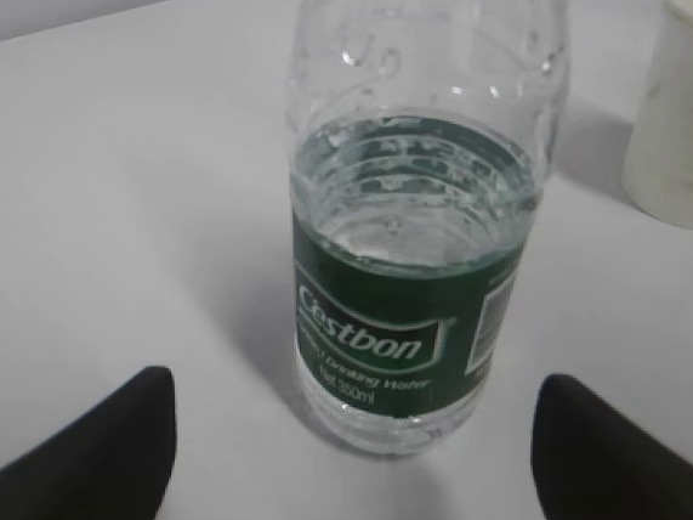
From where this photo was taken, how far away is the spot at column 670, row 191, in metres?
=> around 0.252 m
Determine the distance from the spot at column 107, row 309 to the spot at column 568, row 173. Measure in metres.
=> around 0.213 m
Which object, the spot at column 260, row 175 or the spot at column 107, row 309, has more distance to the camera?
=> the spot at column 260, row 175
Please report how much more distance separates the camera from the spot at column 568, row 173 than from the spot at column 672, row 482. Measure in metres.
=> around 0.205 m
